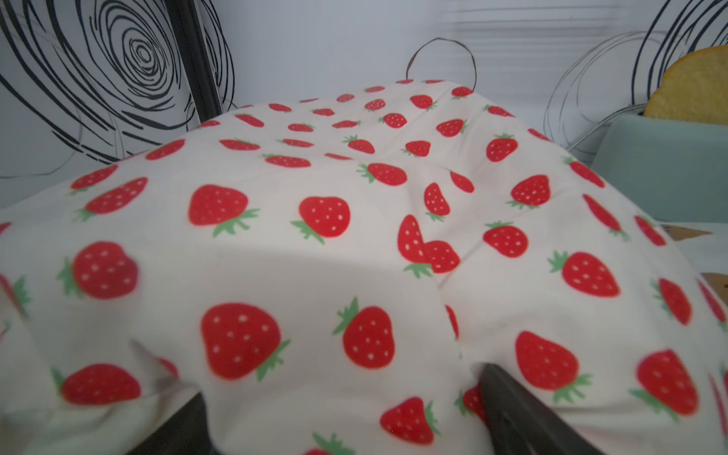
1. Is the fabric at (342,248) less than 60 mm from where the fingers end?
yes
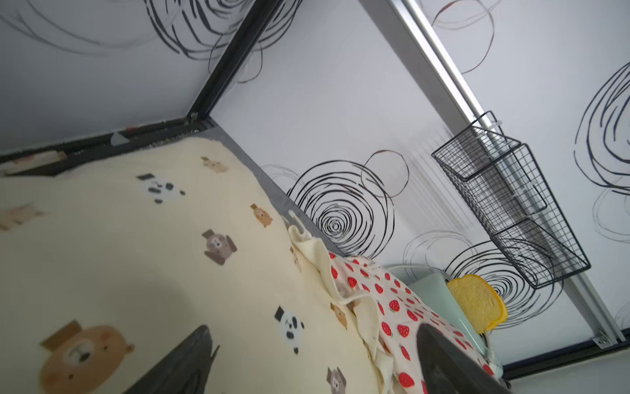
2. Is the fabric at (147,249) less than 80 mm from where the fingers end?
no
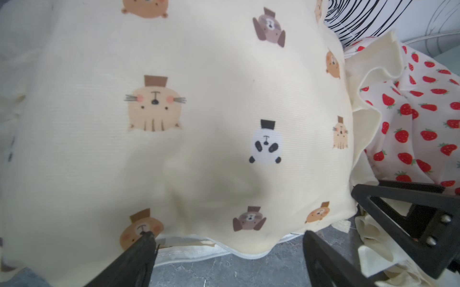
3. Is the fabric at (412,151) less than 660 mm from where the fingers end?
yes
